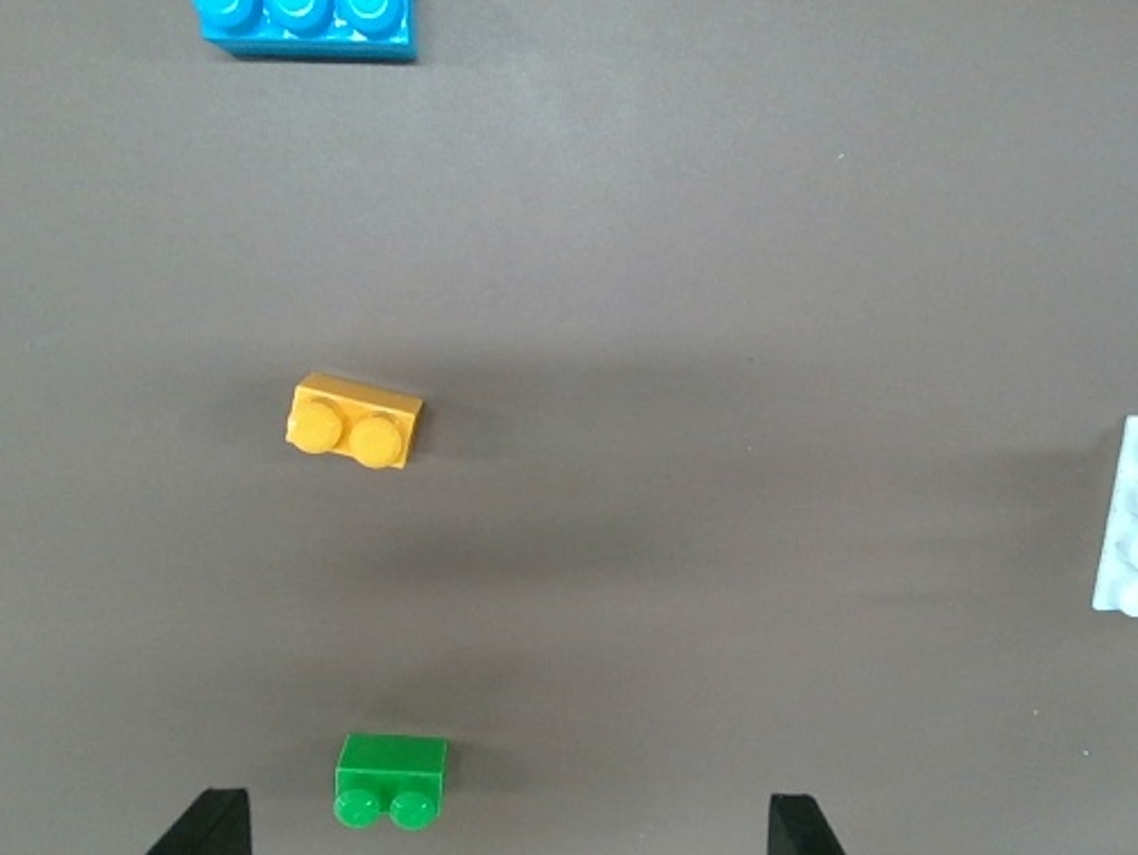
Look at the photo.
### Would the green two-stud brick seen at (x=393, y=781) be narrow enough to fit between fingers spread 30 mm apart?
No

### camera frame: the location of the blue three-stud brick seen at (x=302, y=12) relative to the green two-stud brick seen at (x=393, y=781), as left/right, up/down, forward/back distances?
Left 16 mm, then up 388 mm, then back 125 mm

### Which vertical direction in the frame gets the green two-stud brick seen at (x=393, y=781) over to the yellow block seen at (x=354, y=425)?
Up

